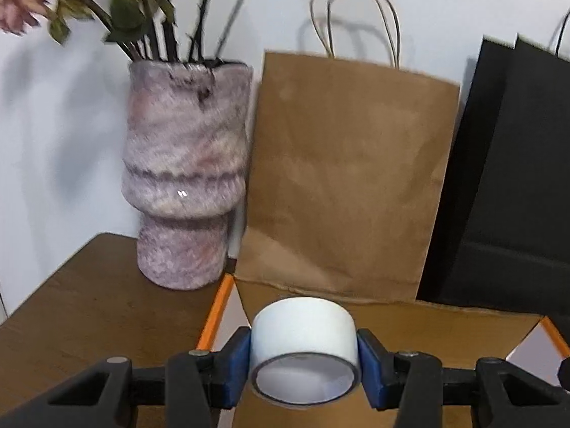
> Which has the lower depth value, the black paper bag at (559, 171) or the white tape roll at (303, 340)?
the white tape roll
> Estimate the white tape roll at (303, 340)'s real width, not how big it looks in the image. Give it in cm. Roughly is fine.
roughly 4 cm
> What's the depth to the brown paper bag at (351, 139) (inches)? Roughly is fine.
roughly 14 in
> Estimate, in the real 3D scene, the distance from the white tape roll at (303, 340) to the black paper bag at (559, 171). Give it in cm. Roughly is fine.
roughly 32 cm
